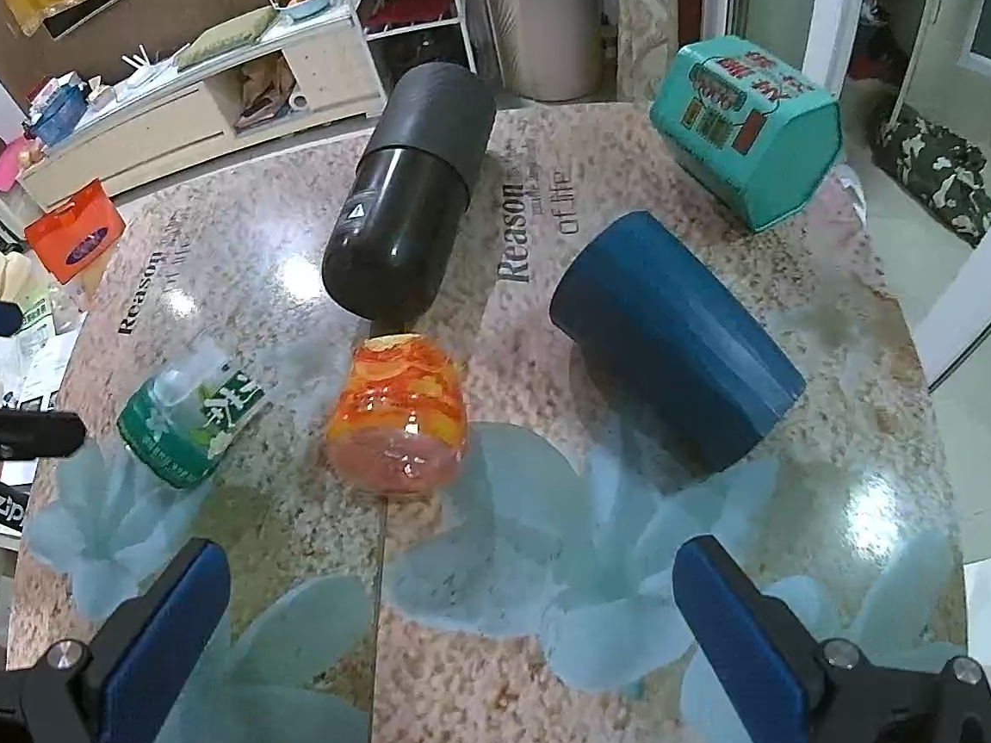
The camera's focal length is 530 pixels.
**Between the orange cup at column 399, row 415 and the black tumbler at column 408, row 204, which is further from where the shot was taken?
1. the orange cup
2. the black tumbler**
2

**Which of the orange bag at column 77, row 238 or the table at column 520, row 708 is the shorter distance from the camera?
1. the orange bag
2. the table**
2

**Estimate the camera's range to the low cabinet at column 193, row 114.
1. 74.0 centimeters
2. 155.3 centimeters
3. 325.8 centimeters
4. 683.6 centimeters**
2

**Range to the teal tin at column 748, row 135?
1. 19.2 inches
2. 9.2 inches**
2

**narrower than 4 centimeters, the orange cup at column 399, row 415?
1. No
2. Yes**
1

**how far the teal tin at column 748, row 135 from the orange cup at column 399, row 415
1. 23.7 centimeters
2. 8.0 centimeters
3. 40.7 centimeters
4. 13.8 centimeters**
1

